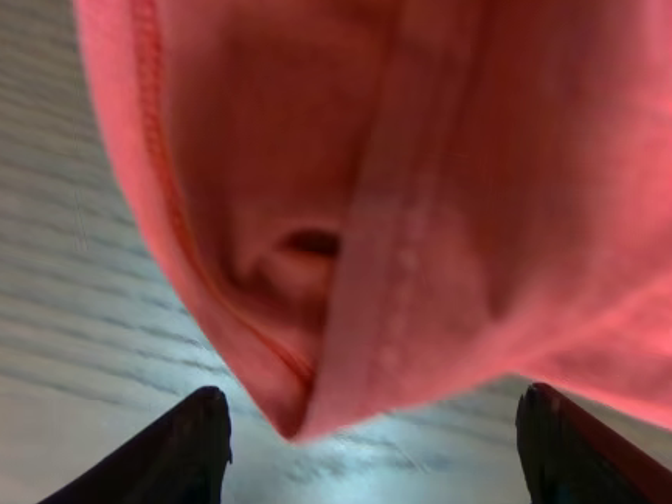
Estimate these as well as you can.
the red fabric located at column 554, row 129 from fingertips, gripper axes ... right: 43 millimetres, up: 42 millimetres, forward: 46 millimetres
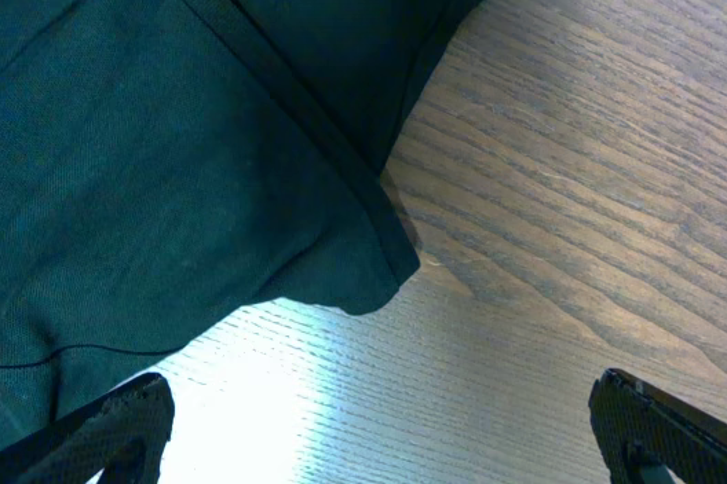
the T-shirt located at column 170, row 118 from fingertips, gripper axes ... left: 85 millimetres, up: 36 millimetres, forward: 110 millimetres
